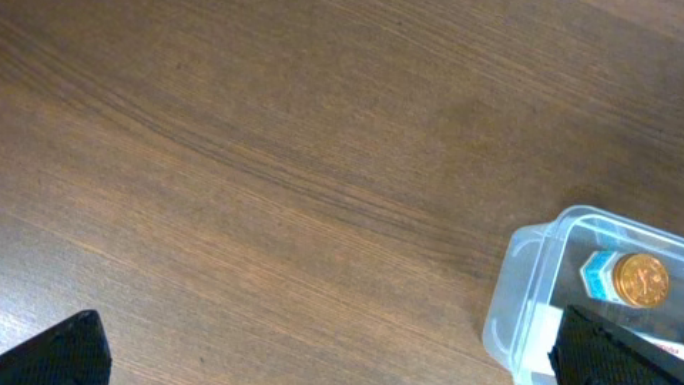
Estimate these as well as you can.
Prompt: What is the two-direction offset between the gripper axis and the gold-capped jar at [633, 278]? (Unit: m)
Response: 0.220 right, 0.150 down

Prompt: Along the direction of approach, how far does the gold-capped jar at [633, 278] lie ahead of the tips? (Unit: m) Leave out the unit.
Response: 0.199

